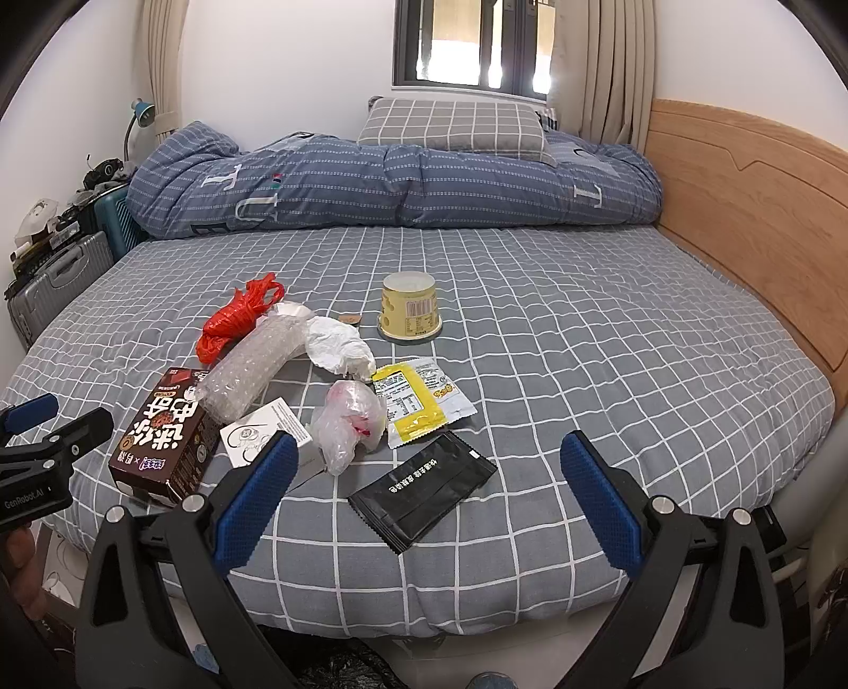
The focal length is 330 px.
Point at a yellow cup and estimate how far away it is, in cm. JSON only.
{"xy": [410, 311], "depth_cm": 39.5}
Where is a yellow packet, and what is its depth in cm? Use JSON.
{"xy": [410, 397], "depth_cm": 32.3}
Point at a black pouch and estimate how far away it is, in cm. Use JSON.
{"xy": [424, 487], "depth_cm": 25.1}
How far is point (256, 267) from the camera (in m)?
0.624
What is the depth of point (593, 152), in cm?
101.0
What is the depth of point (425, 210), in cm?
81.5
